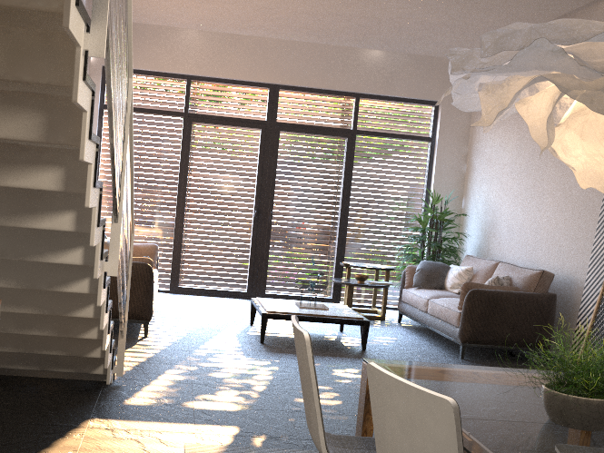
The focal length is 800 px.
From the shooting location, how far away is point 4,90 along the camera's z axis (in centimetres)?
278

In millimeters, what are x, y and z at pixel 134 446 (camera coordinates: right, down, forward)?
(-875, 1152, 4142)

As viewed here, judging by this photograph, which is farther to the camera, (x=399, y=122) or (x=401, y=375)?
(x=399, y=122)

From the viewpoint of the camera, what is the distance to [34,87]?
8.62ft

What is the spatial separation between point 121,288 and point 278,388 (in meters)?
1.61

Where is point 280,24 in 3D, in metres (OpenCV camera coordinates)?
(-0.26, -2.37, 9.54)

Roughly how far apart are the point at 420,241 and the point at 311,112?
2.34m

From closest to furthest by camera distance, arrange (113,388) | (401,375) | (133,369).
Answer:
(401,375)
(113,388)
(133,369)

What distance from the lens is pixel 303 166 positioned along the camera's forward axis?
11.0m

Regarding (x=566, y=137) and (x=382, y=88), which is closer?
(x=566, y=137)

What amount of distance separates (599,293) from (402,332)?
248 centimetres

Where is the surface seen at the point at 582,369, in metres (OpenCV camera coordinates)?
(0.88, 0.45, 2.56)

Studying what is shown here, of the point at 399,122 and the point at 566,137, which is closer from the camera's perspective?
the point at 566,137

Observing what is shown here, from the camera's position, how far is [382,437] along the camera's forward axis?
7.24ft

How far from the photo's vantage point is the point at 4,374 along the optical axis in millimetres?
5368

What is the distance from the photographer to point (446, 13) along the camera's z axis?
8394 millimetres

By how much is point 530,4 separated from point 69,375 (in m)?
5.45

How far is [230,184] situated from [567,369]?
8.57 meters

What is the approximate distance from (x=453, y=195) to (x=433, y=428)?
9433mm

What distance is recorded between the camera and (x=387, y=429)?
2166 mm

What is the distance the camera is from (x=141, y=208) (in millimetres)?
10674

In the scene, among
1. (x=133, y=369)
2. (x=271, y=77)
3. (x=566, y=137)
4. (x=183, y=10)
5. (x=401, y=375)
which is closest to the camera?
(x=566, y=137)

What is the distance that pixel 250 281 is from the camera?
10.9 m
